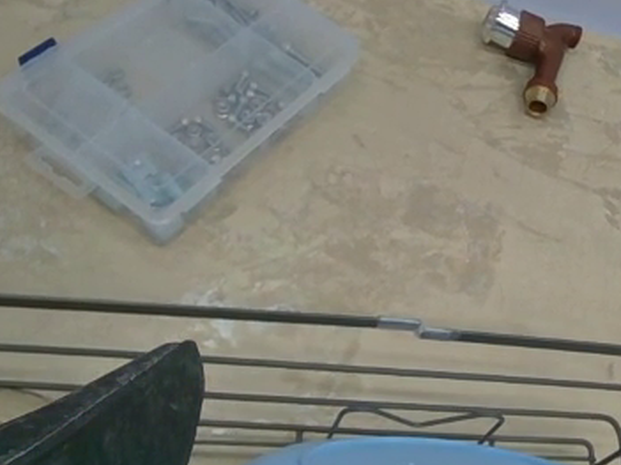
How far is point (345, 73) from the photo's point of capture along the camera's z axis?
0.547 m

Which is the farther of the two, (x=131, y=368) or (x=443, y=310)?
(x=443, y=310)

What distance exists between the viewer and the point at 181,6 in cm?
54.9

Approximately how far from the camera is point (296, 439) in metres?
0.441

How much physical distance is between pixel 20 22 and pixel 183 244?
0.694 ft

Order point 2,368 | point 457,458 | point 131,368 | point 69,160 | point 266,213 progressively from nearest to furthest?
point 131,368
point 457,458
point 2,368
point 69,160
point 266,213

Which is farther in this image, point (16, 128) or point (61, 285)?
point (16, 128)

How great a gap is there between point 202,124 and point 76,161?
0.079m

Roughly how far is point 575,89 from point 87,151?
1.259 feet

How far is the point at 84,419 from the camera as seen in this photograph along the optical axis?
0.108 meters

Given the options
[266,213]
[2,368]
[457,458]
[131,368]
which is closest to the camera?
[131,368]

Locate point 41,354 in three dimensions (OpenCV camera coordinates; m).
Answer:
(-0.145, 0.068, 0.456)

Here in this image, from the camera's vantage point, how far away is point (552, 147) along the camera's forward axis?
580 millimetres

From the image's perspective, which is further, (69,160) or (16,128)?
(16,128)

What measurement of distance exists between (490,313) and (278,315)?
0.140 metres

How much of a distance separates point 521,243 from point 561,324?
6.6 cm

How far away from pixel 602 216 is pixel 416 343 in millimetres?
187

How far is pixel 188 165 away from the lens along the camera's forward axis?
1.602 ft

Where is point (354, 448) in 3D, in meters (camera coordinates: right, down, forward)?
(0.021, 0.096, 0.341)

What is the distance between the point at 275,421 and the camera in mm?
448

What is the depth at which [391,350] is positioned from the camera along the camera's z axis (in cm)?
47.8

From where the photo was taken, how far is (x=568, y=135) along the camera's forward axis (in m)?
0.588

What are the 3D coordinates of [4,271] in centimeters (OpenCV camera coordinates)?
(-17.2, 2.2, 47.8)
